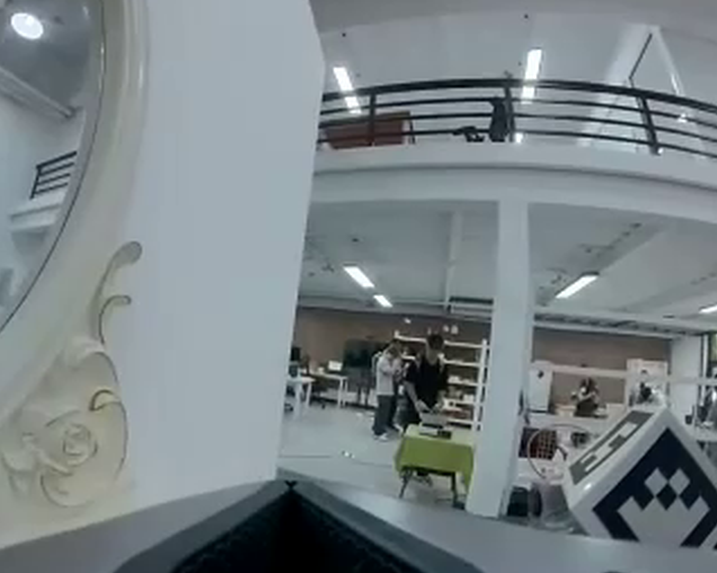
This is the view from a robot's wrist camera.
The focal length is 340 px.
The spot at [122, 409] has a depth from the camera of 0.32 m.
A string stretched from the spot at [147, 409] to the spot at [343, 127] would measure 3.39 m.
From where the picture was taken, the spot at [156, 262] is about 0.38 m away.
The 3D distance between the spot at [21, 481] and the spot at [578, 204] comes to 3.22 m.
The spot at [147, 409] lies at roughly 0.37 m from the camera.
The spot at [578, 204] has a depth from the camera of 2.53 m.
